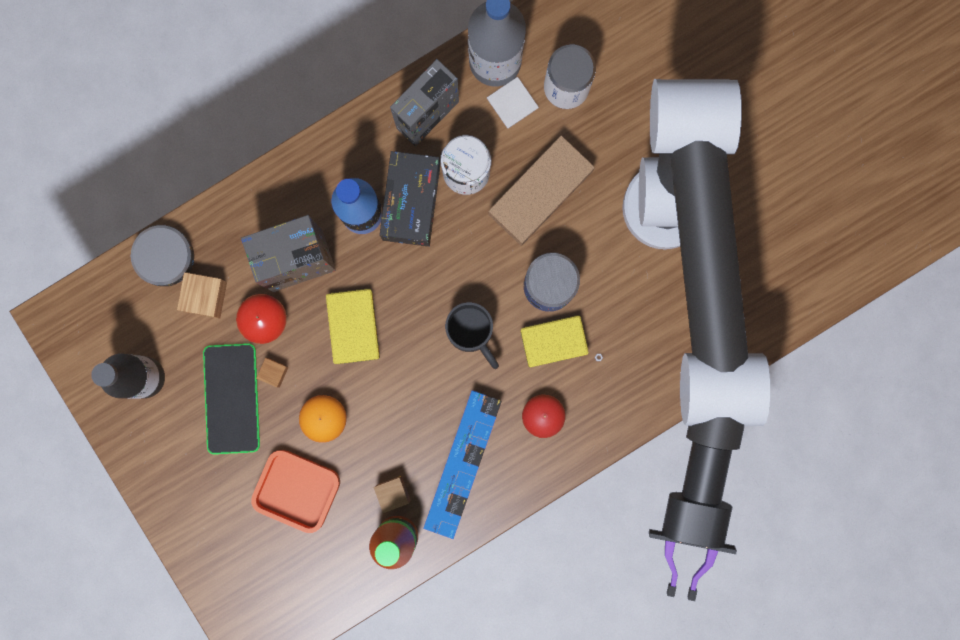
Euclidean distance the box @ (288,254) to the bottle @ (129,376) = 0.26 m
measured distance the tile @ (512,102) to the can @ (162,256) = 0.54 m
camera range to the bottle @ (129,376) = 1.93 m
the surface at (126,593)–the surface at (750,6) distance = 1.53 m
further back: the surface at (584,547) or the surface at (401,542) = The surface at (584,547)
